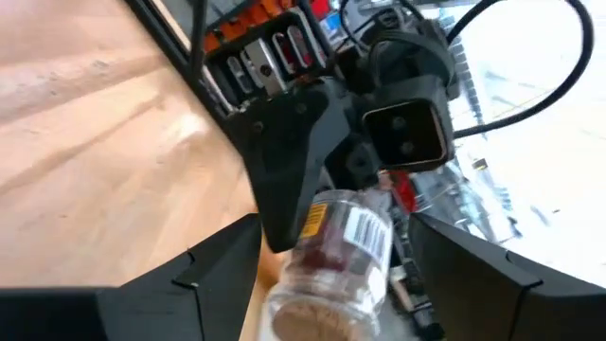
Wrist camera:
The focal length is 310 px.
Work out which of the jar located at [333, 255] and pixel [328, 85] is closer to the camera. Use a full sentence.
Between the jar located at [333, 255] and pixel [328, 85], the one more in the foreground is the jar located at [333, 255].

